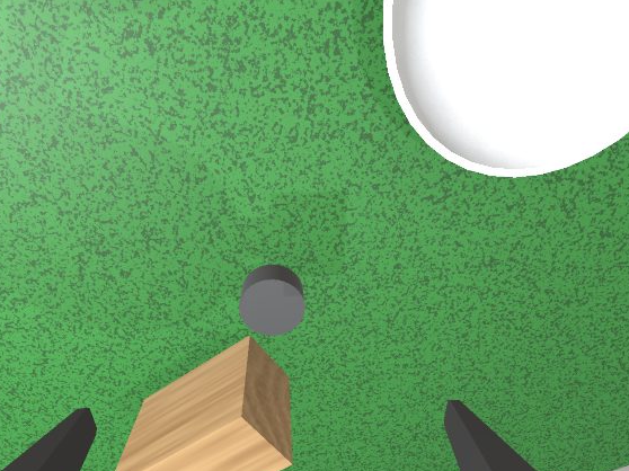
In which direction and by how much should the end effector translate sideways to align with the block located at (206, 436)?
Left: 3.0 cm
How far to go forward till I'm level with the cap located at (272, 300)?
7.7 cm
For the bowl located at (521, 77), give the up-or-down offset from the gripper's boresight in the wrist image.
Up: 8.7 cm
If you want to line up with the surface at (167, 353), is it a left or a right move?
Left
